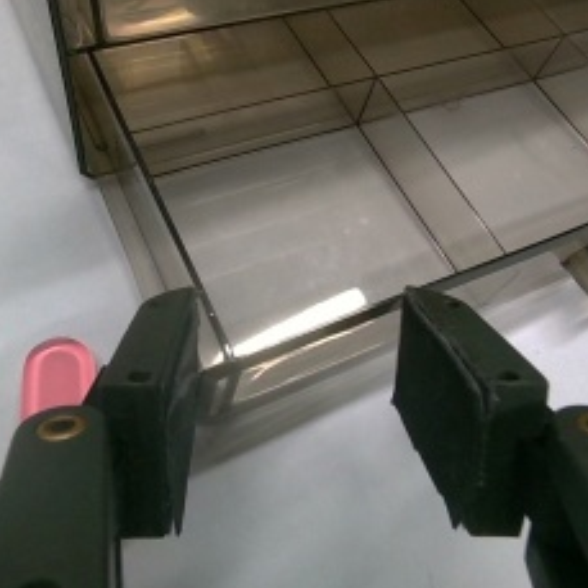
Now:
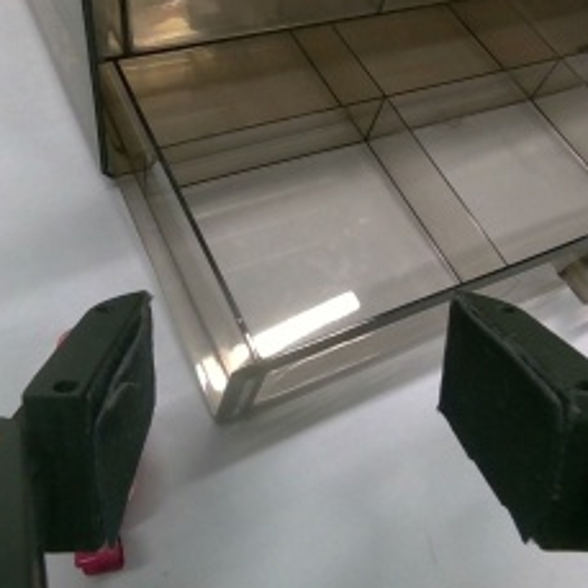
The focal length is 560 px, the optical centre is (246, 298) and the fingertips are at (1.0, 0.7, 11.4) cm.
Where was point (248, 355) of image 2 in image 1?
[220, 353]
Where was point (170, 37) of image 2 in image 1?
[148, 25]
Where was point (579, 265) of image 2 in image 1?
[583, 255]
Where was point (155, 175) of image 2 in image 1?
[134, 172]
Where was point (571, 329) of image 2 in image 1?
[577, 322]
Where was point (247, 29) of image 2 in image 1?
[236, 16]
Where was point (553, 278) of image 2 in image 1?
[555, 268]
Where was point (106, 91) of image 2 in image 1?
[85, 85]
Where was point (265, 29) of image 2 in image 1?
[255, 16]
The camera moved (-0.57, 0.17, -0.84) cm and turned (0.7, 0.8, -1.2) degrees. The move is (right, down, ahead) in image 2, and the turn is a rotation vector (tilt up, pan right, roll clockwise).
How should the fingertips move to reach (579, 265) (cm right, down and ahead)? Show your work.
Match in image 1: (583, 255)
Lens distortion: small
With the camera's turn undone = (583, 255) rotated by (-0.7, -0.8, 1.2) degrees = (573, 269)
Disparity in x = 573 − 579 = -6 px, too small to triangulate
Depth by eye ≈ 14.3 cm
Right of the camera = (x − centre x) × depth / focal length = (579 − 246) × 14.3 / 560 = 8.5 cm
Down from the camera = (y − centre y) × depth / focal length = (265 − 298) × 14.3 / 560 = -0.8 cm
From the fingertips = (right, down, depth) − fingertips = (8.5, -0.8, 14.3) − (1.0, 0.7, 11.4) = (7.5, -1.5, 2.9) cm
Between the fingers? no
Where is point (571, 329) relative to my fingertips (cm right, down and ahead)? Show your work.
Match in image 1: (577, 322)
Lens distortion: small
With the camera's turn undone = (577, 322) rotated by (-0.7, -0.8, 1.2) degrees = (566, 335)
Disparity in y = 335 − 329 = 6 px, too small to triangulate
Depth by eye ≈ 15.5 cm
Right of the camera = (x − centre x) × depth / focal length = (571 − 246) × 15.5 / 560 = 9.0 cm
Down from the camera = (y − centre y) × depth / focal length = (329 − 298) × 15.5 / 560 = 0.9 cm
From the fingertips = (right, down, depth) − fingertips = (9.0, 0.9, 15.5) − (1.0, 0.7, 11.4) = (8.0, 0.2, 4.1) cm
Between the fingers? no
